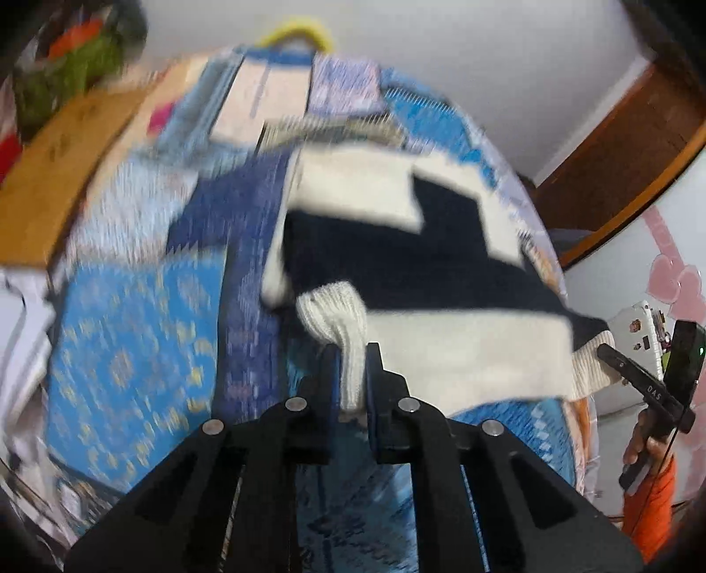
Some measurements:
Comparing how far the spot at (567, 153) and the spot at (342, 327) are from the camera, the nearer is the spot at (342, 327).
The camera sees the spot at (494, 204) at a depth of 31.0 cm.
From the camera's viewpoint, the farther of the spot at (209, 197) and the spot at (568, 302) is the spot at (568, 302).
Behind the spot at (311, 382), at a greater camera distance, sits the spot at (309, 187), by 12.8 cm.
